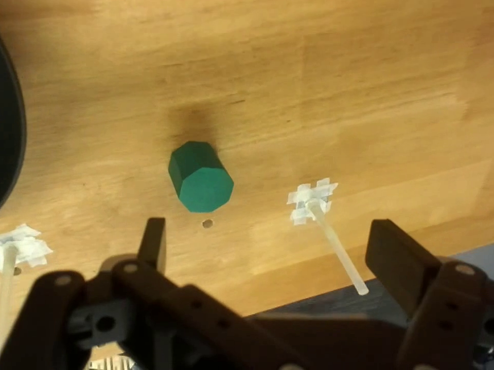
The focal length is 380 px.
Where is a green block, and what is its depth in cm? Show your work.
Location: (203, 183)
Edges: (180, 147), (217, 208)
Apparent size = √((217 − 180)² + (208 − 147)²) = 71 px
Physical size ≈ 5.1 cm
Distance from the camera = focal length × physical size / apparent size = 380 × 5.1 / 71 = 27.3 cm
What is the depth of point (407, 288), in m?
0.131
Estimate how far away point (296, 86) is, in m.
0.275
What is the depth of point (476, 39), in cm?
29.5
